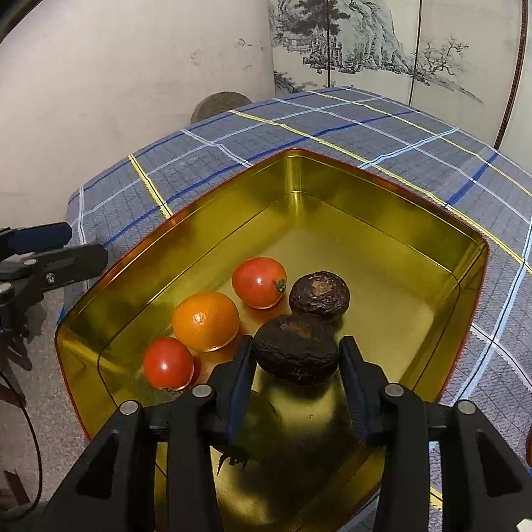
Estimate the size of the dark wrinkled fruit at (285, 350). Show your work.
True span ≈ 3.5 cm
Edge pixels: (255, 353), (337, 346)
Span in pixels = √((337 − 255)² + (353 − 346)²) = 82 px
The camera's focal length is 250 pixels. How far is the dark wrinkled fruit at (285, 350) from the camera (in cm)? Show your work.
Depth = focal length × true span ÷ span in pixels = 250 × 3.5 ÷ 82 = 10.7 cm
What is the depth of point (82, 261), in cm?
9.5
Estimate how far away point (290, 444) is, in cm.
11.3
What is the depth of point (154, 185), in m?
0.267
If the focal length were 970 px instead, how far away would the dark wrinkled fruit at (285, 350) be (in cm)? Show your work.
Depth = focal length × true span ÷ span in pixels = 970 × 3.5 ÷ 82 = 41.4 cm
